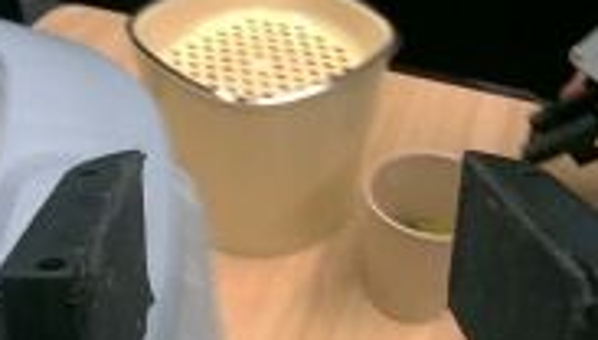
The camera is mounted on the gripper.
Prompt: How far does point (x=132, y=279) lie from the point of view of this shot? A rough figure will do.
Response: Approx. 10 cm

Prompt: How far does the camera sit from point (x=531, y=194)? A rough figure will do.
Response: Approx. 10 cm

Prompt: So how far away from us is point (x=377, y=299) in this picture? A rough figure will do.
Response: Approx. 42 cm

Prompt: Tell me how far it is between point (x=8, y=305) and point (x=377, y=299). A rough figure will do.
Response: Approx. 36 cm

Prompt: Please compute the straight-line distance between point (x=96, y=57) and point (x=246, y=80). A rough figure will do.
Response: Approx. 26 cm

